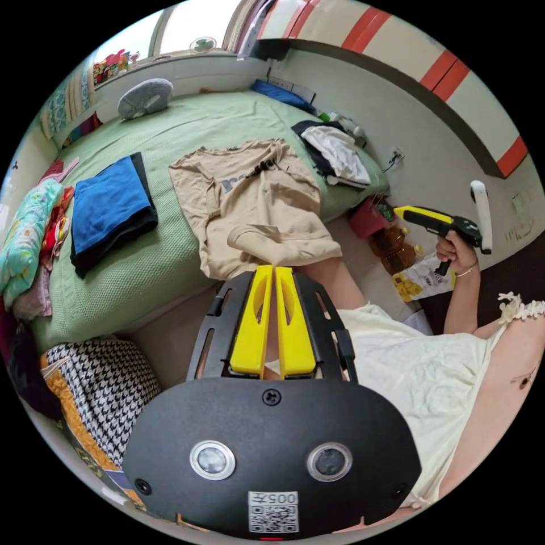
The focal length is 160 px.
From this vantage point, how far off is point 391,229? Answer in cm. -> ~101.0 centimetres
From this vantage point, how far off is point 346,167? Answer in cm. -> ~49.6 centimetres
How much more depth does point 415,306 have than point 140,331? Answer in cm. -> ~58.7 centimetres
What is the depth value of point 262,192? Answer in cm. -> ~44.6 centimetres
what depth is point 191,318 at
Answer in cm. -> ~72.1 centimetres
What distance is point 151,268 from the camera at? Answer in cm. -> ~33.0 centimetres
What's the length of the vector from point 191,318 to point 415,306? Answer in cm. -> ~188.1 centimetres
